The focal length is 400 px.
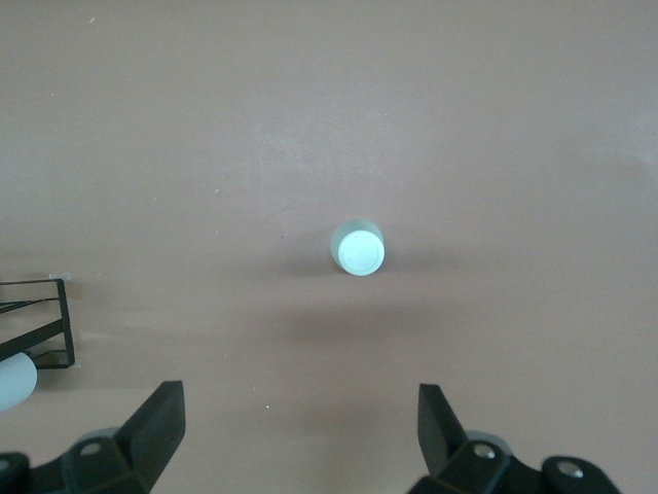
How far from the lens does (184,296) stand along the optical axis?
57.4 centimetres

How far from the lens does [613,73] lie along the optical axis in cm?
53.7

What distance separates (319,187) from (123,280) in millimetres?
311

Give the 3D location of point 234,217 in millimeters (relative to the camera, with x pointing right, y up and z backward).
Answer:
(-136, 43, -560)

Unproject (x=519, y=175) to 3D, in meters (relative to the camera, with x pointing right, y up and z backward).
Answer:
(0.263, 0.102, -0.554)

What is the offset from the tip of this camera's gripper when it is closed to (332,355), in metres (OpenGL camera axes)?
(0.012, -0.098, -0.422)

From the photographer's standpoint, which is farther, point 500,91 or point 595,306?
point 595,306

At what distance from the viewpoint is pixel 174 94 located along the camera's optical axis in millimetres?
538

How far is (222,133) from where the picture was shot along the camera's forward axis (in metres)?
0.545

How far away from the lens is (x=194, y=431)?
0.600 metres

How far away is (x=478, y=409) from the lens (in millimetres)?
598

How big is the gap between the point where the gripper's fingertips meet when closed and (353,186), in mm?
420

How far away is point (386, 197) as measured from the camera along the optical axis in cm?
55.7

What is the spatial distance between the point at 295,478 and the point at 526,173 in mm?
568

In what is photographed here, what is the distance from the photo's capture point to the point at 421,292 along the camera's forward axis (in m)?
0.575

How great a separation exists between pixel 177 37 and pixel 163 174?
0.183 meters

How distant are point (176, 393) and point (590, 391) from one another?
657 millimetres

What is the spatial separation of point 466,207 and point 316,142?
0.750ft

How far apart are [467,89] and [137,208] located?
0.486m

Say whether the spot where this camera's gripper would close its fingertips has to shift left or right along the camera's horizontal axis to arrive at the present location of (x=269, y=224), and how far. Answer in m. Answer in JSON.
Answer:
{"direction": "left", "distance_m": 0.076}

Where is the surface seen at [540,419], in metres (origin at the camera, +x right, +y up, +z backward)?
(0.318, -0.260, -0.601)

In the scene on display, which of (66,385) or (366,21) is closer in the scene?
(366,21)

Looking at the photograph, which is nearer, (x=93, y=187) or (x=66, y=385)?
(x=93, y=187)

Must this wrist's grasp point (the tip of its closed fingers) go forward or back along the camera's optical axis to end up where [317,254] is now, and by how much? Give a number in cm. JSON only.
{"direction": "forward", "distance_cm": 40.4}

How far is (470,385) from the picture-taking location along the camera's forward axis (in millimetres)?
593
